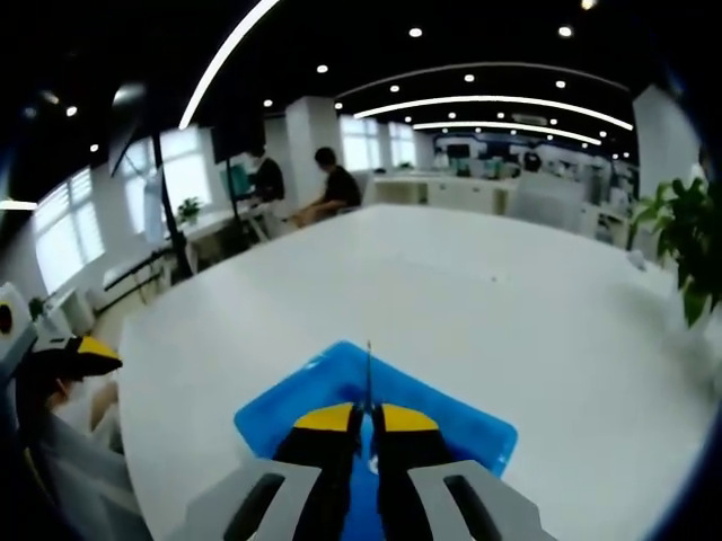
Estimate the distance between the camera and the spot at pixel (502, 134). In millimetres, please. 3717 mm
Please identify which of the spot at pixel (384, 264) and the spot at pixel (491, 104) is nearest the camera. The spot at pixel (384, 264)
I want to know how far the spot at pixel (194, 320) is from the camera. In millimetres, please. 368 mm
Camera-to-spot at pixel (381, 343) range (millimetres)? 287 mm
